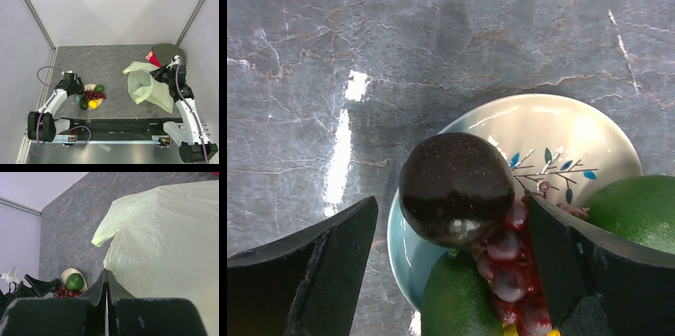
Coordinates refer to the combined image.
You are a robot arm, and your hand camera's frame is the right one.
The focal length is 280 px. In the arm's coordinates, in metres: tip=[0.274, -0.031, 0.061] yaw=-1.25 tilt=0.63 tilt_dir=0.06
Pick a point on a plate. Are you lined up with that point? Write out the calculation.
Plate: pixel (556, 133)
Where the gripper would land, going straight down: (452, 203)
Offset right in the picture ≈ 0.085 m
Offset up in the picture ≈ 0.030 m
Picture right, in the arm's axes = (cos(yaw), sin(yaw)) = (cos(-1.25), sin(-1.25)) = (0.315, -0.949)
Picture up, in the arm's axes = (-sin(yaw), cos(yaw)) = (0.949, 0.315)
Move = offset right * picture right + offset up * picture up = 0.085 * (0.315, -0.949) + 0.030 * (0.949, 0.315) = (0.055, -0.071) m
Goal = tip + move = (0.274, -0.031) + (0.055, -0.071) = (0.329, -0.102) m
Length of the move = sqrt(0.055^2 + (-0.071)^2) = 0.090 m
Lined up (within 0.02 m)? 0.090 >= 0.02, so no
